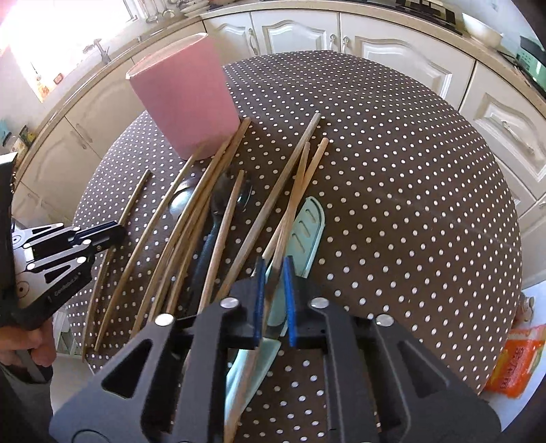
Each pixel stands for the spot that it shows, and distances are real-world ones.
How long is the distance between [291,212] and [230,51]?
1.103 meters

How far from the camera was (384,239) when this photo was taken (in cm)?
13.0

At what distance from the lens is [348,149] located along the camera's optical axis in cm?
17.1

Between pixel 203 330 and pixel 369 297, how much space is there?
100 mm

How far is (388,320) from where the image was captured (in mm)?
63

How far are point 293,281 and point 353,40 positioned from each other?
678mm

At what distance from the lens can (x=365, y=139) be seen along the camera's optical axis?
17.4cm

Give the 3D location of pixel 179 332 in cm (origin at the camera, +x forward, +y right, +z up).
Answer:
(6.4, -3.6, -4.7)

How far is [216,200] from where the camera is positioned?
16.0cm

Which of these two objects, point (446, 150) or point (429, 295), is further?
point (446, 150)

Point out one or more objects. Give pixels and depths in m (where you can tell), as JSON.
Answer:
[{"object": "wooden stick", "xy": [290, 204], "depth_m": 0.150}, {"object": "dark blue handle", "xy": [206, 253], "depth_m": 0.142}, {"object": "orange packet", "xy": [515, 357]}]

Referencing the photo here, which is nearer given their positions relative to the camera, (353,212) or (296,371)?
(296,371)

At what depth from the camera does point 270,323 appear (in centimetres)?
11.4

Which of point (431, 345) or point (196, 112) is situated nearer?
point (431, 345)

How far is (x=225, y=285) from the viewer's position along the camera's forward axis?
131 mm

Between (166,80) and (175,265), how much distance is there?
0.451ft

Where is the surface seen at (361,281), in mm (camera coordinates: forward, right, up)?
(120, 55, -46)

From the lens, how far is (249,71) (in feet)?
0.914
